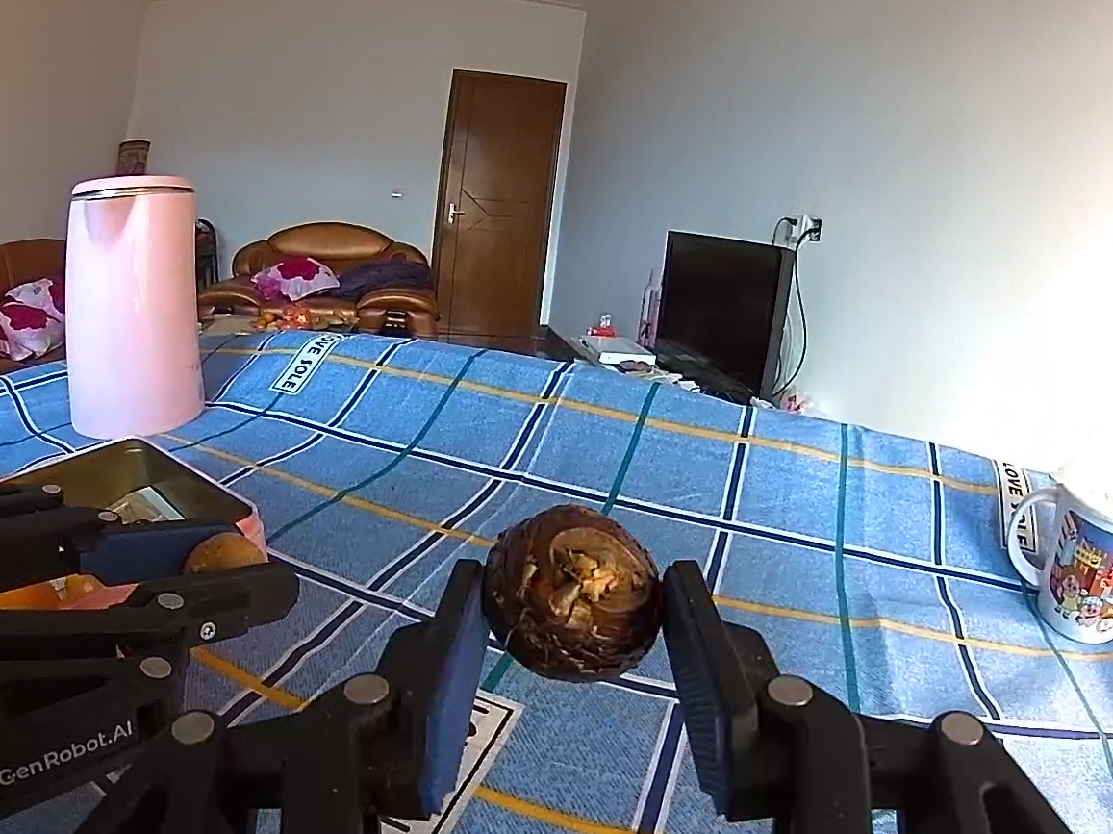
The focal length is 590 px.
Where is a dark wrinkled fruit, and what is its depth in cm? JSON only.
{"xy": [572, 588], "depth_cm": 10.4}
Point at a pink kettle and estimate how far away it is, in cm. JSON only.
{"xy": [134, 354], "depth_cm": 38.2}
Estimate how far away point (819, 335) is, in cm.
160.5
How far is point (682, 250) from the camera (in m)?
2.07
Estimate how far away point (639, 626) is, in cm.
10.5
